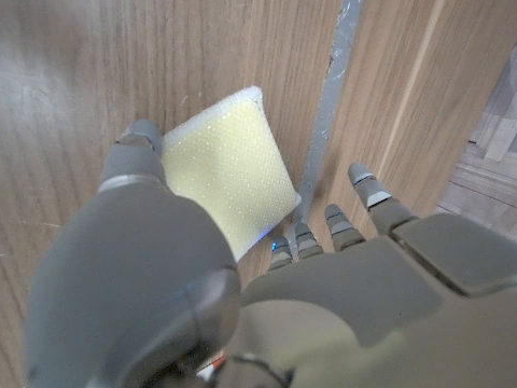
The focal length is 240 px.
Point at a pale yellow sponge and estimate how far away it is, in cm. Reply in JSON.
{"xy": [225, 170], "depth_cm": 15.7}
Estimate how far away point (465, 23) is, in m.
0.232
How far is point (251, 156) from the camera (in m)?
0.160
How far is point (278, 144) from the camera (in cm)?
18.8
